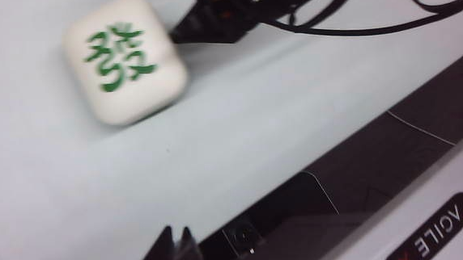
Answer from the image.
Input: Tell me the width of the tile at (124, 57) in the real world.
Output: Around 3.4 inches.
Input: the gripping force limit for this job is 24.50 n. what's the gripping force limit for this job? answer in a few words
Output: 24.50 n
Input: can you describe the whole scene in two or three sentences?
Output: a white tile with a green chinese character sits on a pale surface, with a black mechanical part and cables right next to it at the top. two dark gripper tips poke in at the bottom edge. on the right there's a dark area and a pale piece of equipment with lettering on it.
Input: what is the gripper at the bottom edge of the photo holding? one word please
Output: nothing
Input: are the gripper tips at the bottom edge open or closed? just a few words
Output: nearly closed, small gap
